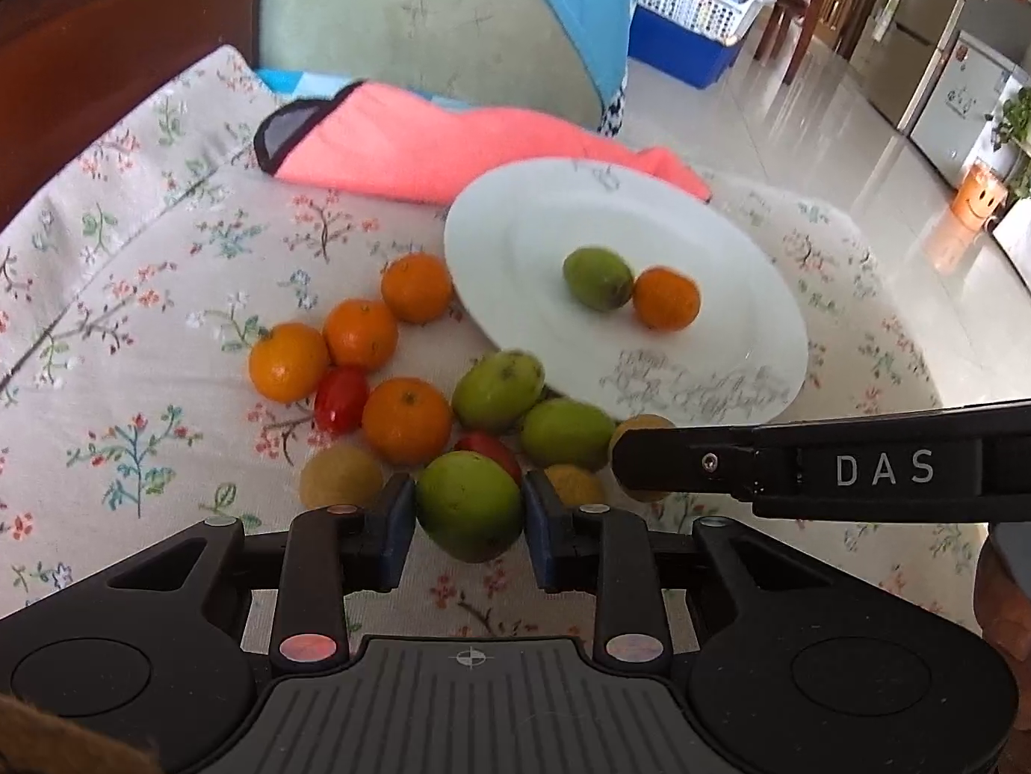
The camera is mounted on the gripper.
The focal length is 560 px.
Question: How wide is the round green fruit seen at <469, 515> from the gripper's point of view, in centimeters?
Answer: Around 3 cm across.

